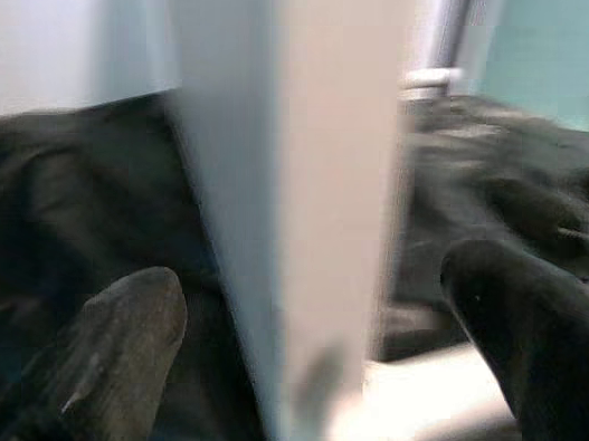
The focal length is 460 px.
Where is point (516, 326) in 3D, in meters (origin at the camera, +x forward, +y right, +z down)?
(0.079, 0.038, 0.018)

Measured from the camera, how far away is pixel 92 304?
7.9 cm

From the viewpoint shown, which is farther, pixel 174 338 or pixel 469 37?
pixel 469 37

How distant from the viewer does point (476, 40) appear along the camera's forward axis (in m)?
0.90

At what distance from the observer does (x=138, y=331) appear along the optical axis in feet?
0.24

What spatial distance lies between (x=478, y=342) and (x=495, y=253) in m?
0.02

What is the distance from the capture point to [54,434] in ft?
0.18

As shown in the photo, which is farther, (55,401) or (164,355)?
(164,355)

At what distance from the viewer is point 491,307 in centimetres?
8.4

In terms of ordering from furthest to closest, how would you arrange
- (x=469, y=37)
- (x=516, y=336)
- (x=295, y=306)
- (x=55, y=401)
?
(x=469, y=37) → (x=295, y=306) → (x=516, y=336) → (x=55, y=401)

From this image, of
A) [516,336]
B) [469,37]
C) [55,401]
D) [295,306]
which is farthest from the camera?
[469,37]

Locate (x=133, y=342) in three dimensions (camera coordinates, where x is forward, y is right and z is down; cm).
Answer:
(7.2, -2.6, 2.0)

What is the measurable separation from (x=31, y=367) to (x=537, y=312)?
0.264ft

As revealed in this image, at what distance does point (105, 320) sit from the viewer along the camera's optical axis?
7.1cm

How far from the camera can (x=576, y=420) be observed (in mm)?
66

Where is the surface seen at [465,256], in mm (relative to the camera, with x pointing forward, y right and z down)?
(94, 35, 7)

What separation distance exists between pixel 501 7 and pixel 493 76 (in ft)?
0.44

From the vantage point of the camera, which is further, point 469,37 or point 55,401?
point 469,37

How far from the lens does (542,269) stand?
3.25 inches

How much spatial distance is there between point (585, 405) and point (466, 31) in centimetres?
94.9

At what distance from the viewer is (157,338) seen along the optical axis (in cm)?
8.1
